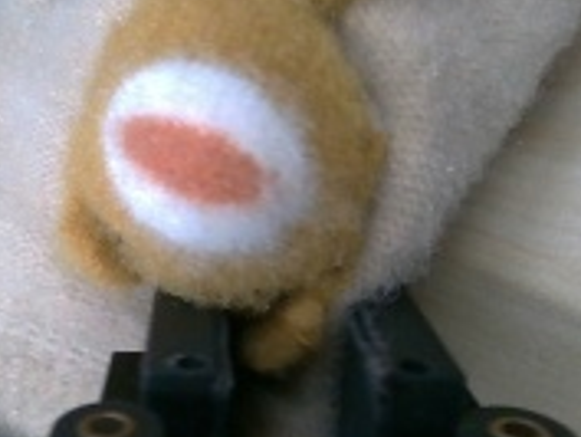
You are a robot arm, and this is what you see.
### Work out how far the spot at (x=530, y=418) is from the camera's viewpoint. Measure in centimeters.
6.9

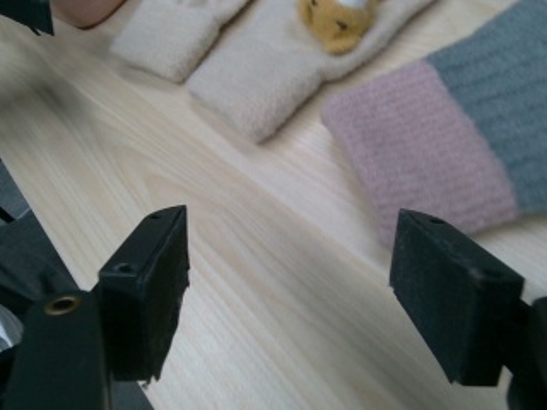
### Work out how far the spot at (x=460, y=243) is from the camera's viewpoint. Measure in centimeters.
8.1

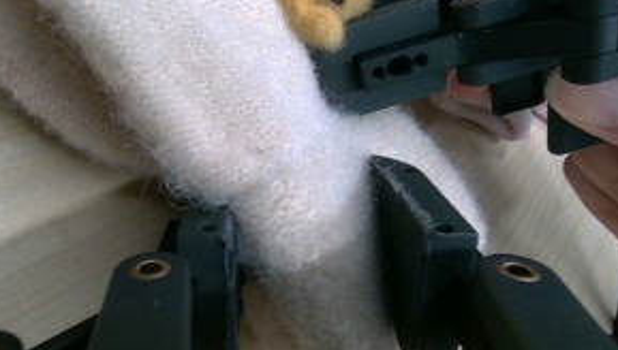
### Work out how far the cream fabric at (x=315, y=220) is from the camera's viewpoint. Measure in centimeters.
8.5

